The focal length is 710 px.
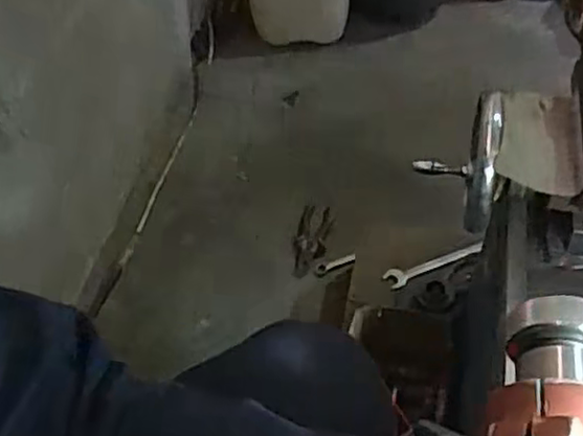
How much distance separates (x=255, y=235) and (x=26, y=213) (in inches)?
16.41

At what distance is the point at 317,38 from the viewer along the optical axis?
174.6cm

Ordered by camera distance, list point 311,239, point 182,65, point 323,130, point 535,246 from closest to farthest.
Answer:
point 535,246 → point 311,239 → point 182,65 → point 323,130

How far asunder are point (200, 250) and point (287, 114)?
1.716 ft

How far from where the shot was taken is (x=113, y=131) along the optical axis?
4.728ft

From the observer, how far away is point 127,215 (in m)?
1.389

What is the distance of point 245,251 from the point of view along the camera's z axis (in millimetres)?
1376

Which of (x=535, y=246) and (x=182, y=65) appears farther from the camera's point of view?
(x=182, y=65)

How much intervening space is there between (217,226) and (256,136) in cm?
46.6

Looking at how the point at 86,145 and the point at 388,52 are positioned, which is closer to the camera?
the point at 86,145

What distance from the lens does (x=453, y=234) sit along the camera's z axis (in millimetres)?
1186

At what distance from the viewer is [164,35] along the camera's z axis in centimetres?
162.1

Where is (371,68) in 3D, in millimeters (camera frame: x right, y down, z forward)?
(187, -351, 1644)

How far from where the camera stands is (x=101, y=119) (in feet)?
4.682

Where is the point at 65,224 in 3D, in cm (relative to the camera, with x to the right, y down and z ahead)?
(-41.3, 1.0, 132.3)

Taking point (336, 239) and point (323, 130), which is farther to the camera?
point (323, 130)

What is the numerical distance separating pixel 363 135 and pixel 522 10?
51.5 cm

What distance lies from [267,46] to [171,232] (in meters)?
0.582

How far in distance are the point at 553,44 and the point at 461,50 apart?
0.669 ft

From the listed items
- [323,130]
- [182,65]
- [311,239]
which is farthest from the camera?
[323,130]

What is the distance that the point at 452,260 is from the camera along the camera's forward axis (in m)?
1.097

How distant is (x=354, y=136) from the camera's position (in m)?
1.773

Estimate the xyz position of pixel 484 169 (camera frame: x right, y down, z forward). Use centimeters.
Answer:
(16.7, -4.2, 60.8)
